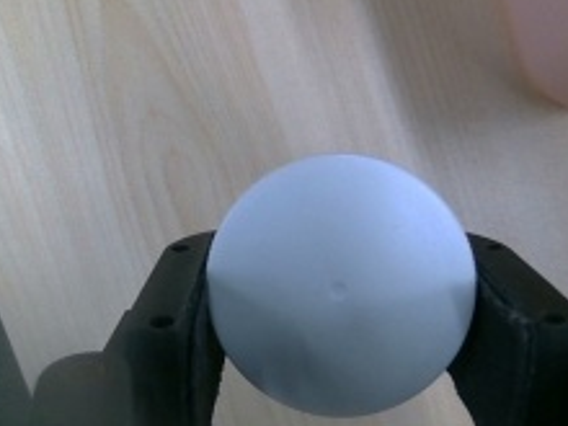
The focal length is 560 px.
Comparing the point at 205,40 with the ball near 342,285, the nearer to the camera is the ball near 342,285.
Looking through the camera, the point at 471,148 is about 0.17 m away.
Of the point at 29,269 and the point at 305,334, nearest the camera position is the point at 305,334.
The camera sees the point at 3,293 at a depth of 0.18 m.
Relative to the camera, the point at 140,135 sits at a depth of 0.18 m.
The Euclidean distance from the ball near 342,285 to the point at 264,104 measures 0.11 m.
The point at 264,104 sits 0.17 m from the camera.
